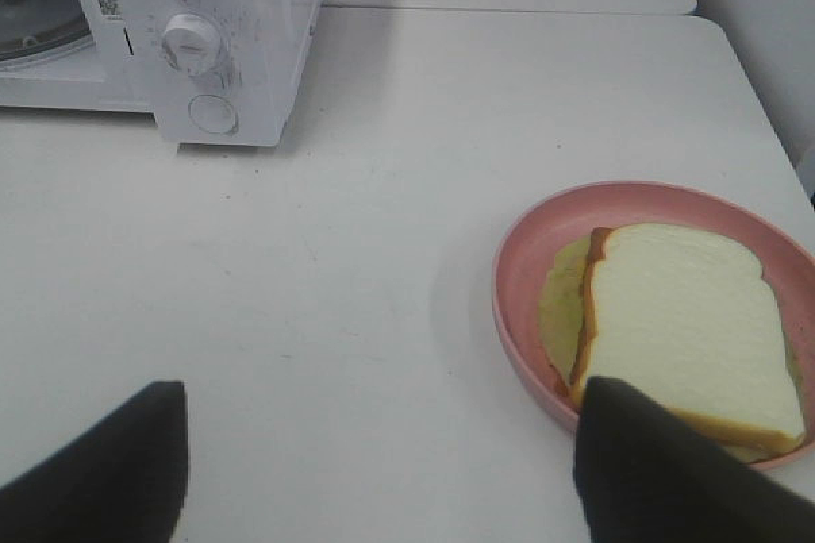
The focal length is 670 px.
[request] What is the current distance between the fingertips and the round pink plate at (526, 270), in cm?
[reply] around 33.8 centimetres
[request] Is the gripper going to be short of the sandwich at (685, 334) even after moving 10 centimetres in the direction it points? Yes or no?
[reply] yes
[request] Need the left-right offset of the sandwich at (685, 334) wrt the fingertips. (Unit: cm)
[reply] 16.8 centimetres right
